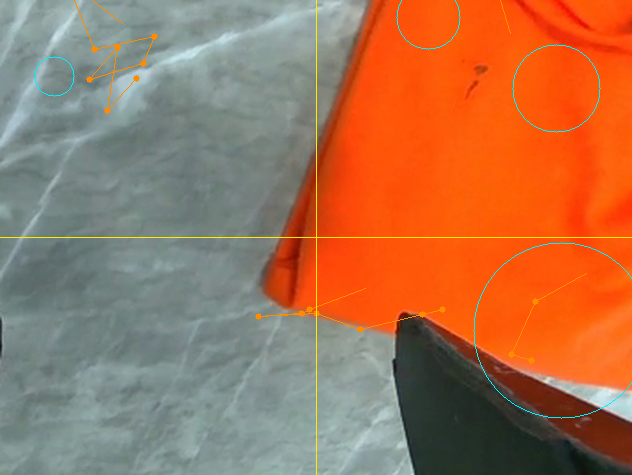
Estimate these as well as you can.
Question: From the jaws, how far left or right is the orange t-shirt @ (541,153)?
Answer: right by 130 mm

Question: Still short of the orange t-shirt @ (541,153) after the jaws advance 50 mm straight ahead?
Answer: yes

